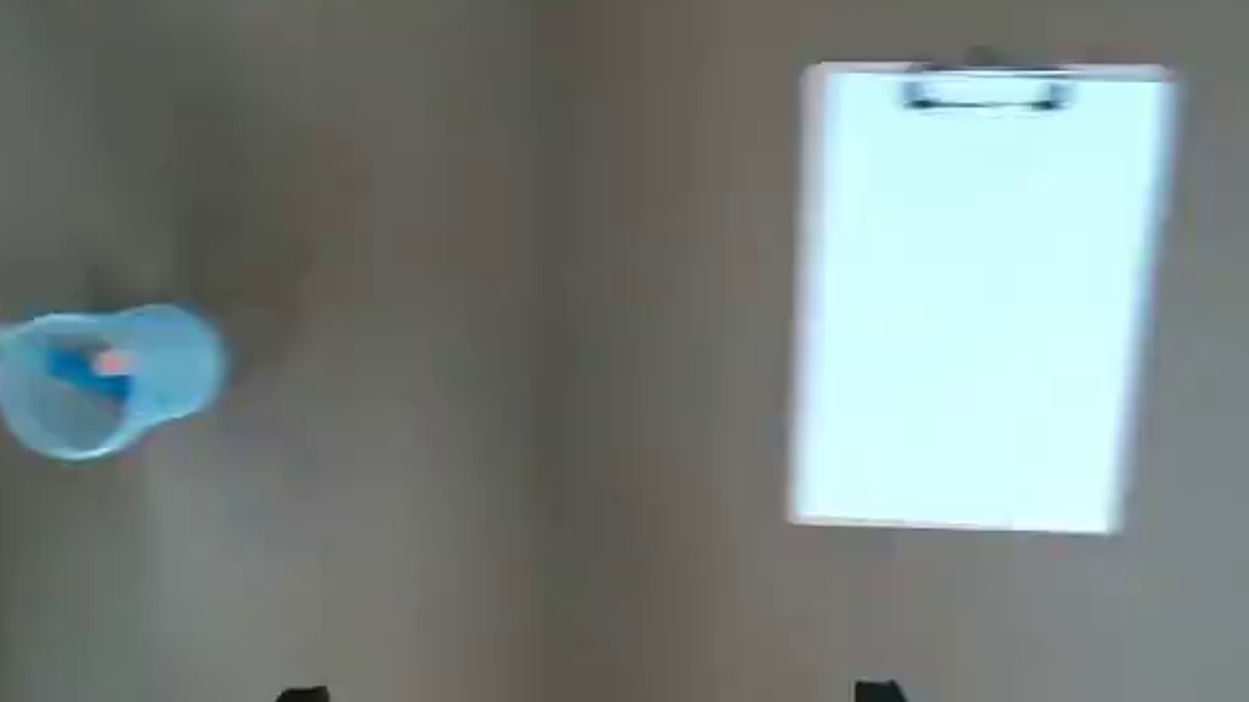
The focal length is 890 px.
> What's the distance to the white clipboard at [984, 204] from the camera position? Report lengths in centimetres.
56.6 centimetres
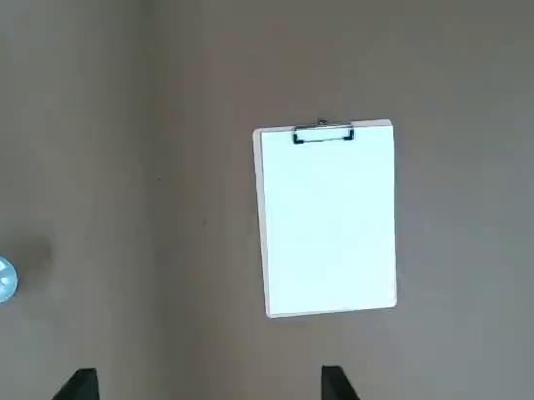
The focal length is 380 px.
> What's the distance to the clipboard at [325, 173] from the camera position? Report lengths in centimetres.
60.7 centimetres
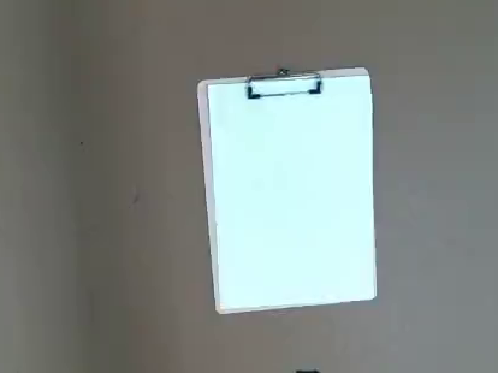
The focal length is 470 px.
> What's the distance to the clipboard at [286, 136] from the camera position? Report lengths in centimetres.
60.4 centimetres
